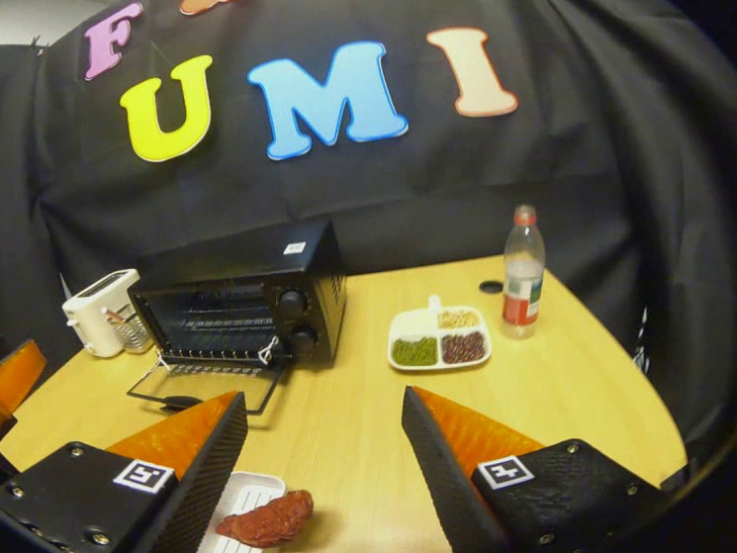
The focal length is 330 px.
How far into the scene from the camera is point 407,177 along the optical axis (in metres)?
0.683

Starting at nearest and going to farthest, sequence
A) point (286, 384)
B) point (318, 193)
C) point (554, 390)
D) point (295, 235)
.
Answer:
point (554, 390)
point (286, 384)
point (295, 235)
point (318, 193)

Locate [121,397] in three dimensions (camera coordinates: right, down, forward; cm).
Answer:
(-45.2, 27.2, 42.6)

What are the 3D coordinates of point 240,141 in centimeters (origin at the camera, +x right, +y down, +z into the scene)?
(-30.0, -37.0, 66.4)

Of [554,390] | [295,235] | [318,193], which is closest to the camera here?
[554,390]

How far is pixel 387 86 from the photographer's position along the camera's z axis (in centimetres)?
60.0

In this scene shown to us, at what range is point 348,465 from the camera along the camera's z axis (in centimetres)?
29.6

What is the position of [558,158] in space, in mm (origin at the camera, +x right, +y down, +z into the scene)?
(478, -311, 630)

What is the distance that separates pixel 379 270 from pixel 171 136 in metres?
0.688

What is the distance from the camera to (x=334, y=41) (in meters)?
0.554

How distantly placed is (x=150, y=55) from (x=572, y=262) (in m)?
1.350

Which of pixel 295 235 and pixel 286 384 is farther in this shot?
pixel 295 235

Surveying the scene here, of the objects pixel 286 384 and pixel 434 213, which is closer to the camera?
pixel 286 384

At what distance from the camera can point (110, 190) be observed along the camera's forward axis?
713 mm

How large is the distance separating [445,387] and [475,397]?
0.046 meters

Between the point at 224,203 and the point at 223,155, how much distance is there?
140 millimetres

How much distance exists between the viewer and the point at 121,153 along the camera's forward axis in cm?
66.6

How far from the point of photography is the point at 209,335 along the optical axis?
0.547 metres

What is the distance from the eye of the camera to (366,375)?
446 mm

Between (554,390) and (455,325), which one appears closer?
(554,390)

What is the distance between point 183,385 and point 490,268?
0.667 m

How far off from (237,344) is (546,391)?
0.495 meters

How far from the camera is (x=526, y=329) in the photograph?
1.426 feet
